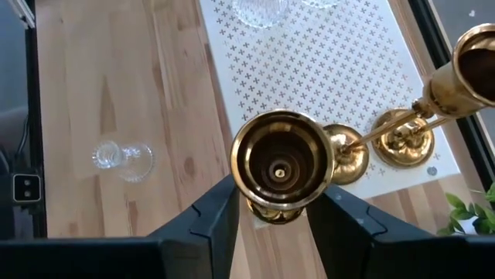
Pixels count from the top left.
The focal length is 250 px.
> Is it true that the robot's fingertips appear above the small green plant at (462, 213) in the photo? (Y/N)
Y.
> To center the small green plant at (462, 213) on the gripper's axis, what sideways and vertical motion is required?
Right: 27.4 centimetres / down: 15.5 centimetres.
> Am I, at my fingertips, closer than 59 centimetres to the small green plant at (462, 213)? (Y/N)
Y.
